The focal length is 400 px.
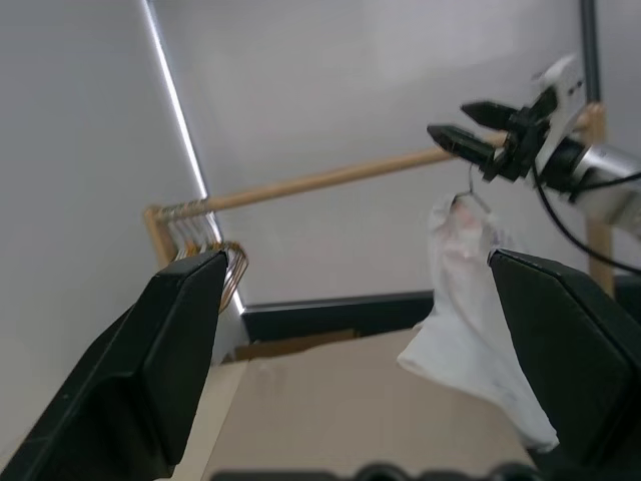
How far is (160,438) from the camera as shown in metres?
0.069

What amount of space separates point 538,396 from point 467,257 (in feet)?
1.495

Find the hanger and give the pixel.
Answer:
(472, 190)

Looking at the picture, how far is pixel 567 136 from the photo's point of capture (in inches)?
13.61

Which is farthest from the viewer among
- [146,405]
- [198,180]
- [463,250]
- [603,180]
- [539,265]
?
[198,180]

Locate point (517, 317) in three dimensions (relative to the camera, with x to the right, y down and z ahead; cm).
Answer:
(5.1, 1.9, 9.6)

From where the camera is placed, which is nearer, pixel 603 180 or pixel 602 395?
pixel 602 395

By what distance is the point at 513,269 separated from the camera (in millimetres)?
98

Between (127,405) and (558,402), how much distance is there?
8.1 cm

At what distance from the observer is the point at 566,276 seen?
7.8cm

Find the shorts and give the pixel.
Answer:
(466, 302)

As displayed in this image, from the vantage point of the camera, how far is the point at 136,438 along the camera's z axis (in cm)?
6.6

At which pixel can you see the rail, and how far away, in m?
(331, 180), 0.737 m

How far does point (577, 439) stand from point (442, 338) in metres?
0.557

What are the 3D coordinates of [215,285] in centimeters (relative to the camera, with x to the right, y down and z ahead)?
(-2.4, 1.0, 9.5)

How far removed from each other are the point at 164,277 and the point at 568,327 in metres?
0.080

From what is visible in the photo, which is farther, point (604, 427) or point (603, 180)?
point (603, 180)

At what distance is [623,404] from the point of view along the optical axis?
62 mm

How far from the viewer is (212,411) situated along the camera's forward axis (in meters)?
0.630

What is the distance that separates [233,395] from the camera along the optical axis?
660 mm
